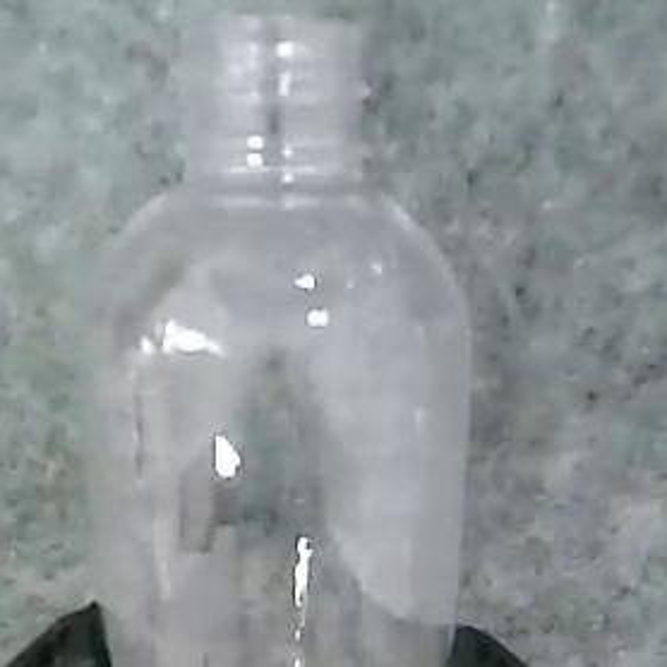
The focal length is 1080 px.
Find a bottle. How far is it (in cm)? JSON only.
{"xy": [281, 334], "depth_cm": 11.7}
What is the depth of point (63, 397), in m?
0.130
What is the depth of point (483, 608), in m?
0.141
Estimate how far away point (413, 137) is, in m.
0.123
